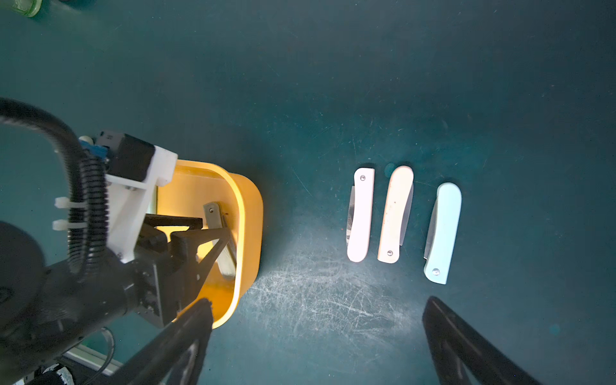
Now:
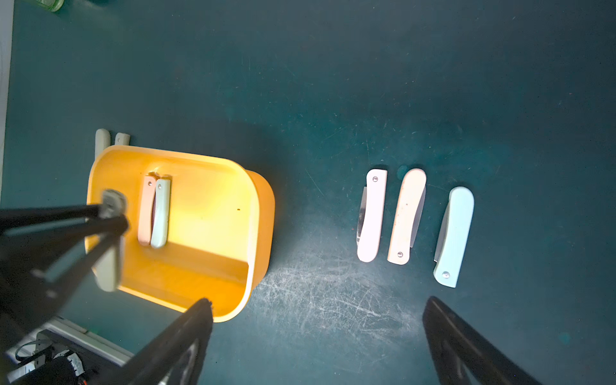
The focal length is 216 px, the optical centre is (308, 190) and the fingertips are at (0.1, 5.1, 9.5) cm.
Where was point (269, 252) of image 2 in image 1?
[258, 256]
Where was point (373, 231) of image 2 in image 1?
[363, 231]
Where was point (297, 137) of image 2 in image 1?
[283, 138]
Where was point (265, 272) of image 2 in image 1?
[255, 277]
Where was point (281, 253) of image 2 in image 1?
[271, 256]
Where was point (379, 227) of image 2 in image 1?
[368, 226]
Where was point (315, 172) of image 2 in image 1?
[303, 173]
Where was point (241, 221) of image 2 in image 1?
[229, 225]
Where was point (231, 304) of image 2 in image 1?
[221, 310]
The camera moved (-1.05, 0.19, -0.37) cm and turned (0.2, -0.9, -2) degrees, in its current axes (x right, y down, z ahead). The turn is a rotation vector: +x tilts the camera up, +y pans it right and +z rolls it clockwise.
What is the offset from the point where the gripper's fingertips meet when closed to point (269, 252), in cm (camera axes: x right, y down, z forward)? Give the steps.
In image 1: (258, 256)
Lens distortion: small, but non-square pixels can throw off triangulation
Depth by eye ≈ 27.2 cm
Right of the camera ≈ -5.0 cm
Down from the camera ≈ 7.3 cm
From the fingertips = (right, down, depth) - fingertips = (-5.0, 7.3, 27.2) - (0.1, 5.1, 9.5) = (-5.1, 2.2, 17.7) cm
Would the fingertips close on that exact spot? no
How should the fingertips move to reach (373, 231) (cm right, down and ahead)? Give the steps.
In image 1: (363, 231)
Lens distortion: small
With the camera's turn undone = (363, 231) rotated by (-0.2, 0.9, 2) degrees = (365, 234)
Shift in x = 365 - 373 = -8 px, too small to triangulate
Depth by eye ≈ 24.4 cm
Right of the camera ≈ 7.4 cm
Down from the camera ≈ 4.3 cm
From the fingertips = (right, down, depth) - fingertips = (7.4, 4.3, 24.4) - (0.1, 5.1, 9.5) = (7.3, -0.8, 14.9) cm
Would the fingertips close on that exact spot? no
